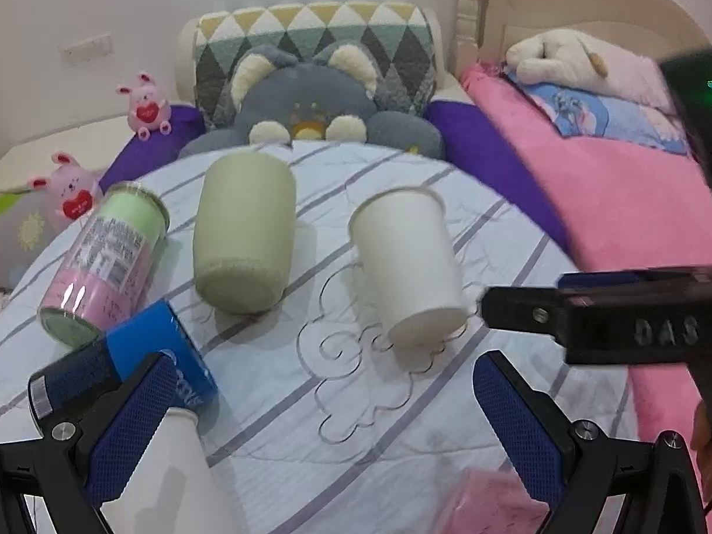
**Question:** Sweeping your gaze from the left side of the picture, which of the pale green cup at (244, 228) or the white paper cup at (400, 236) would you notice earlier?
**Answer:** the pale green cup

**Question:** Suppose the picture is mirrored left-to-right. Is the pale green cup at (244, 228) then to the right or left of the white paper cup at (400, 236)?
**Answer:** right

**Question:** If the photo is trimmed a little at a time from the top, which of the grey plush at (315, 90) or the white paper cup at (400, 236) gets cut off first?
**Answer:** the grey plush

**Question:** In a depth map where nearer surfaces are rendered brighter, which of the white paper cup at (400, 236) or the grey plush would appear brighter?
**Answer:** the white paper cup

